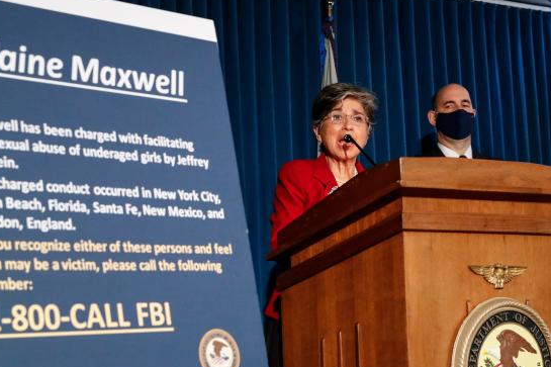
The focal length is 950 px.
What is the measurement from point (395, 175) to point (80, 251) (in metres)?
0.63

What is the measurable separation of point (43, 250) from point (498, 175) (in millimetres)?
926

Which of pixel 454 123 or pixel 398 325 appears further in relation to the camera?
pixel 454 123

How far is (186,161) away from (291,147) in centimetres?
295

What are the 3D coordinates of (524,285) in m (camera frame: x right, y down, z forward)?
(0.50, 0.21, 1.95)

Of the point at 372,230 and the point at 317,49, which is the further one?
the point at 317,49

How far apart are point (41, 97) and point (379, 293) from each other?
777 mm

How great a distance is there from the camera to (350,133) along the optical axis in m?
3.37

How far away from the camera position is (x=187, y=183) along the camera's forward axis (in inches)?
78.9

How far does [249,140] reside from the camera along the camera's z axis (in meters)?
4.84

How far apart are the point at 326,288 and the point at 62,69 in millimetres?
765

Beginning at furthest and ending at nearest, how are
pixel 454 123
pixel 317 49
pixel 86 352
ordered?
pixel 317 49
pixel 454 123
pixel 86 352

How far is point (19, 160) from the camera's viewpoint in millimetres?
1772

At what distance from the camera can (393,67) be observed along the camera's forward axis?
5.45 metres

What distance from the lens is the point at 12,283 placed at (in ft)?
5.52

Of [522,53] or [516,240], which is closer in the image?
[516,240]

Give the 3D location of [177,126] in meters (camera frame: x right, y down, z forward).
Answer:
(-0.21, -0.12, 2.03)

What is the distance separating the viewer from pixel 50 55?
1.90 m

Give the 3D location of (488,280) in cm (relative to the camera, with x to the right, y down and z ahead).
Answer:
(42, 19, 192)

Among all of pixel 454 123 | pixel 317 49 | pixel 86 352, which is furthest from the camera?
pixel 317 49

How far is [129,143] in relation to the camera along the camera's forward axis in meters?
1.94

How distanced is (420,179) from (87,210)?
2.14 ft

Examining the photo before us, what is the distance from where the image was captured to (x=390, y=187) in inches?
74.5
